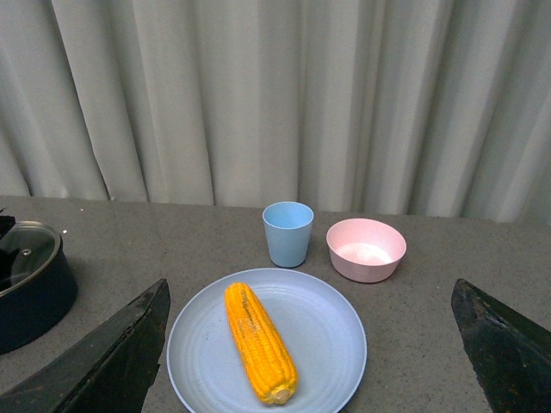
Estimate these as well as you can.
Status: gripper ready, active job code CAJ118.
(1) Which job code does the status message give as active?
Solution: CAJ118
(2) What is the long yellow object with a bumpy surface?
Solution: It is an ear of corn.
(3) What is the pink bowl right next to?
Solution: The blue cup
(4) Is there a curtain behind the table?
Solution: Yes, there is.
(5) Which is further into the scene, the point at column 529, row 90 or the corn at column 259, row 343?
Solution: the point at column 529, row 90
